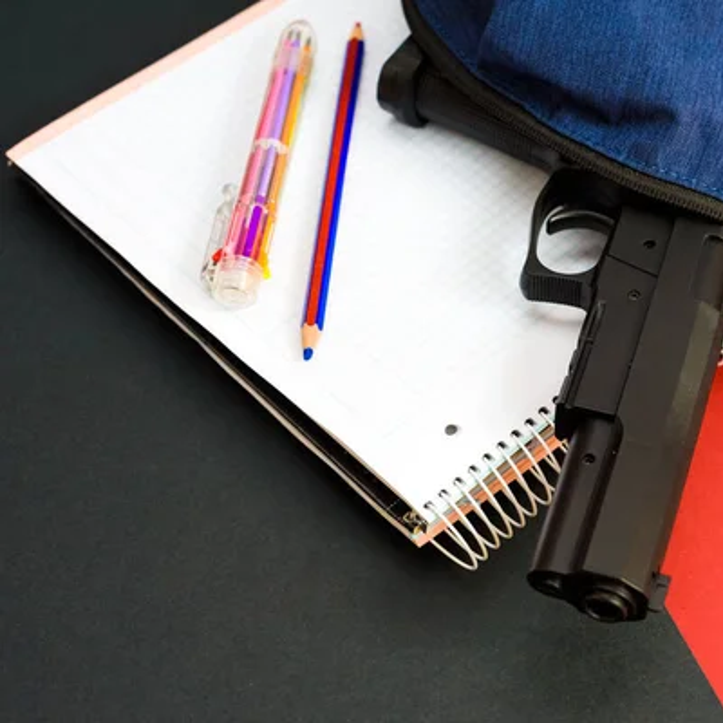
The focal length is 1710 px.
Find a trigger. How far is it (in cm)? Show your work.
Position in the image: (577, 221)
Endpoints: (546, 219), (613, 223)
Size in the image = sqrt((613 - 546)^2 + (223 - 219)^2) = 67 px
Real size ≈ 3.1 cm
Depth = focal length * real size / size in the image = 1710 * 3.1 / 67 = 79.1 cm
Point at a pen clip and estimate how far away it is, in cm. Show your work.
Position in the image: (217, 235)
Endpoints: (205, 288), (232, 185)
Size in the image = sqrt((232 - 205)^2 + (288 - 185)^2) = 106 px
Real size ≈ 5.0 cm
Depth = focal length * real size / size in the image = 1710 * 5.0 / 106 = 80.7 cm
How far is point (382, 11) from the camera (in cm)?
88.7
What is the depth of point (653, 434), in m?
0.690
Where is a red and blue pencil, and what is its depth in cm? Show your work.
Position in the image: (331, 194)
Endpoints: (306, 360), (360, 24)
Size in the image = sqrt((360 - 306)^2 + (360 - 24)^2) = 340 px
Real size ≈ 16.0 cm
Depth = focal length * real size / size in the image = 1710 * 16.0 / 340 = 80.5 cm
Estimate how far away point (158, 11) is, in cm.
92.6
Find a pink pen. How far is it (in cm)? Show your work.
Position in the image: (261, 179)
Endpoints: (225, 302), (304, 24)
Size in the image = sqrt((304 - 225)^2 + (302 - 24)^2) = 289 px
Real size ≈ 13.6 cm
Depth = focal length * real size / size in the image = 1710 * 13.6 / 289 = 80.5 cm
